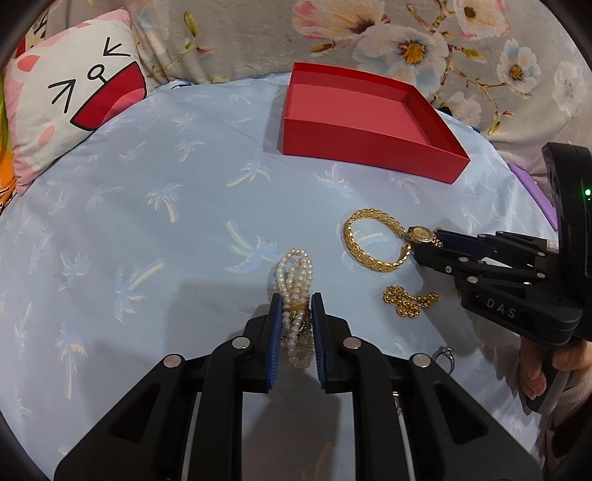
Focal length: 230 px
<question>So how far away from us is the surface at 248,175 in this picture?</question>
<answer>21.5 cm</answer>
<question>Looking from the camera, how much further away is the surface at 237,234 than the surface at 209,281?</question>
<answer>2.7 cm</answer>
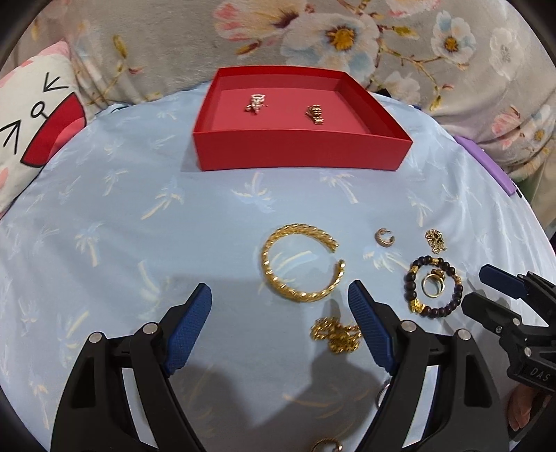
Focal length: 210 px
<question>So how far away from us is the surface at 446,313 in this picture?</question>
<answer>11.8 cm</answer>
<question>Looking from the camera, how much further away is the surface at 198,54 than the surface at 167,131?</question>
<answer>5.6 cm</answer>
